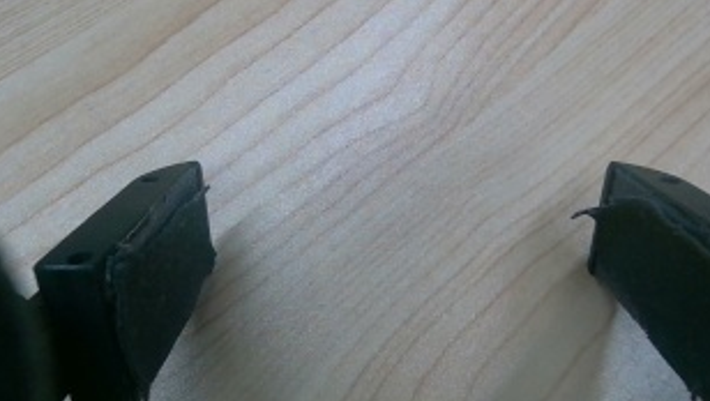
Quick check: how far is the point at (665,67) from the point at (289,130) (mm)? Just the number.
95
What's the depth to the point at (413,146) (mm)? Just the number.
116
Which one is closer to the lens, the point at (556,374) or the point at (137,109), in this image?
point at (556,374)
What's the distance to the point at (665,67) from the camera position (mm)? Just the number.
124
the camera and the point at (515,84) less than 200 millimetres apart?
yes
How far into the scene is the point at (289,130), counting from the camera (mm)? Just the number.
118
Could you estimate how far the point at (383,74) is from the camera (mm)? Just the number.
124
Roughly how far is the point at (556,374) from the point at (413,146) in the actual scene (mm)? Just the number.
56
